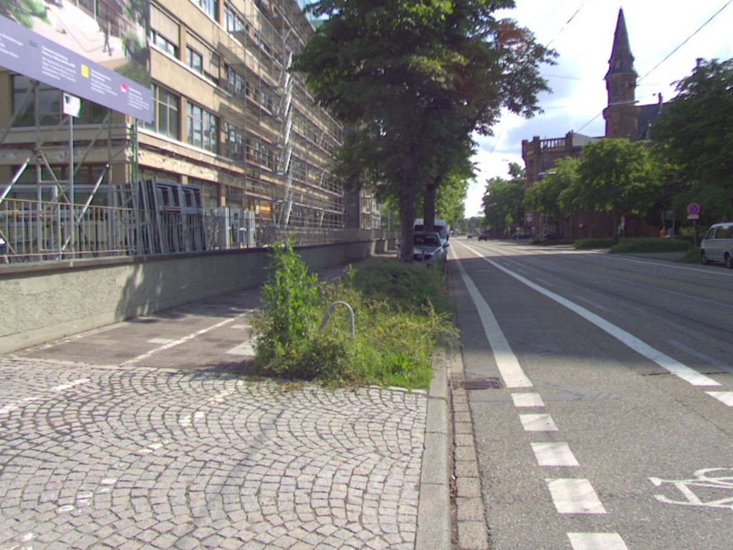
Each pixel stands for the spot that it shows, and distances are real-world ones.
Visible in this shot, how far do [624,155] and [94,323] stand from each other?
58.8 meters

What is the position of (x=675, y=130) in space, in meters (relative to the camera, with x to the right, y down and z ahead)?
(16.93, -7.77, 34.16)

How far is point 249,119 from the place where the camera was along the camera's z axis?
142 feet

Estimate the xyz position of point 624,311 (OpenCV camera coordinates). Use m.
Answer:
(4.53, 0.61, 11.06)

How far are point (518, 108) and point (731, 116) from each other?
561 inches

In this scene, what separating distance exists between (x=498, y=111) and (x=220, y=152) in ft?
63.3

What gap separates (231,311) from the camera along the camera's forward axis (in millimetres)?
10570

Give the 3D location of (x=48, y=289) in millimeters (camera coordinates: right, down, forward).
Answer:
(-3947, 175, 7389)

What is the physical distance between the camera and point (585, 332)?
901 cm

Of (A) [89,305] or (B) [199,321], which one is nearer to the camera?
(A) [89,305]

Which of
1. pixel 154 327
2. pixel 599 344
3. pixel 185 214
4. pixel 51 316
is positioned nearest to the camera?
pixel 51 316

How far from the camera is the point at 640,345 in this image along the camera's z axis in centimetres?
776

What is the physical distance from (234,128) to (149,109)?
30303 millimetres

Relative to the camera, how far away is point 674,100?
3468 cm

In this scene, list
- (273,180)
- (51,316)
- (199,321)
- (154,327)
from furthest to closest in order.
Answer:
(273,180)
(199,321)
(154,327)
(51,316)

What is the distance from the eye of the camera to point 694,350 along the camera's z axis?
24.5 ft

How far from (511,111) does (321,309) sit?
21.7 metres

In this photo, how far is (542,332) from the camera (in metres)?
9.09

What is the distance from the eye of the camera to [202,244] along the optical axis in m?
12.5

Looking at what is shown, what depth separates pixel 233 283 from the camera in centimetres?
1405

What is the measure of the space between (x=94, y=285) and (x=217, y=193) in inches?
1203

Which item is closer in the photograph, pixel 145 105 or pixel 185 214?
pixel 145 105

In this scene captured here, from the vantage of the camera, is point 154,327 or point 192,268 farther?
point 192,268
